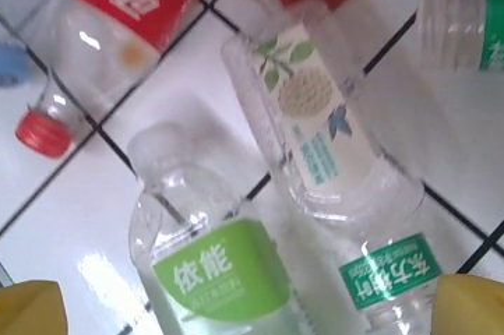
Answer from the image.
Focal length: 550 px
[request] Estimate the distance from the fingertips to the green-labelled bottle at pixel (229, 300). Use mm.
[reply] 142 mm
